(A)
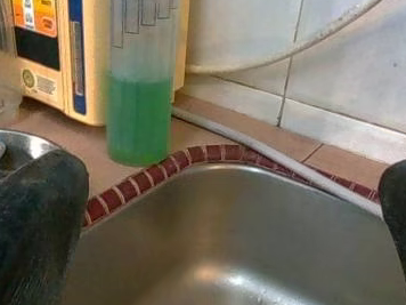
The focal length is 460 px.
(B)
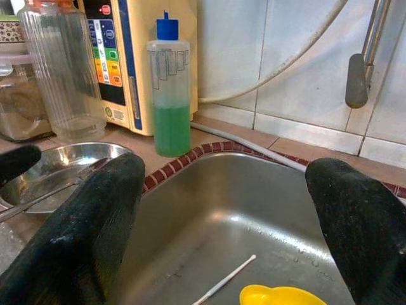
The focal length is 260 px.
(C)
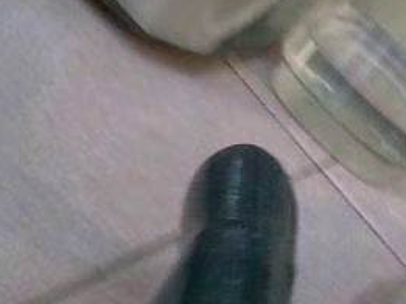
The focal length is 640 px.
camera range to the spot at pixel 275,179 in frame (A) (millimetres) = 445
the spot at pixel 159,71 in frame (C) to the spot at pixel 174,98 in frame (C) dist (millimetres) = 12
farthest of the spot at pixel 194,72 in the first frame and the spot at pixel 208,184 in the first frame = spot at pixel 194,72 in the first frame
